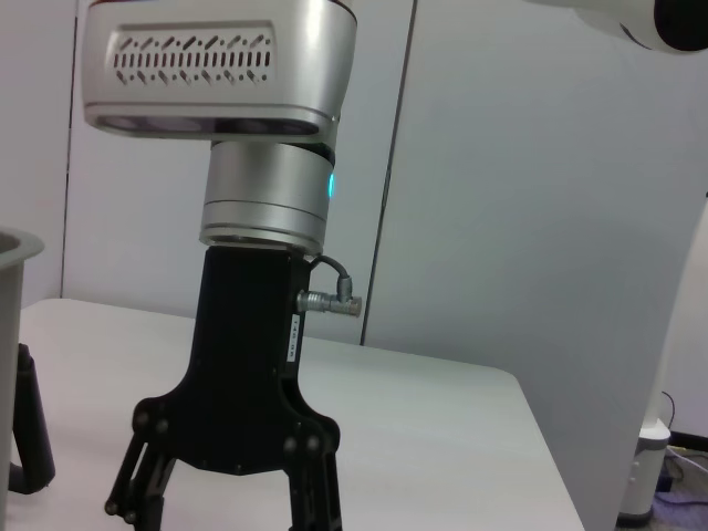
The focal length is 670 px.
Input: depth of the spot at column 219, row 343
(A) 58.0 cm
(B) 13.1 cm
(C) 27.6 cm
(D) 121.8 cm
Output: C
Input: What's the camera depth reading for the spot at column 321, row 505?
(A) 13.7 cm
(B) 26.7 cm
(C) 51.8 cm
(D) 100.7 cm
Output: B
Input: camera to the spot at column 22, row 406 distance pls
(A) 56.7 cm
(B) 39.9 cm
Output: B
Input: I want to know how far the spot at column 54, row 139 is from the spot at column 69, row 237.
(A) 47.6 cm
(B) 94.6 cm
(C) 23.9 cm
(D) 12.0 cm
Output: D
